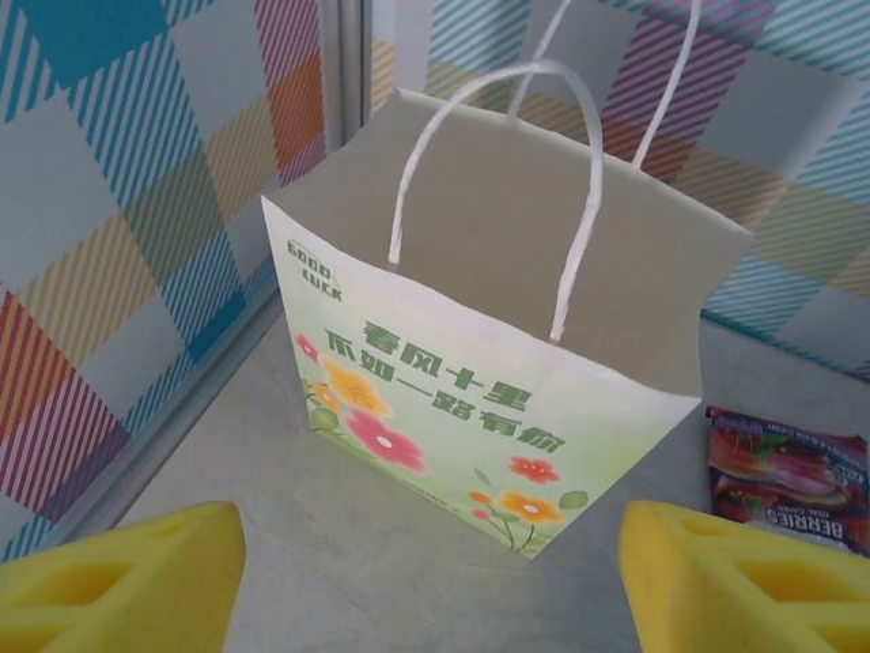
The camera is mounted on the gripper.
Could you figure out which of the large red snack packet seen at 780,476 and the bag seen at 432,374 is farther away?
The large red snack packet
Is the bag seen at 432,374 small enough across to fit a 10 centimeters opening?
No
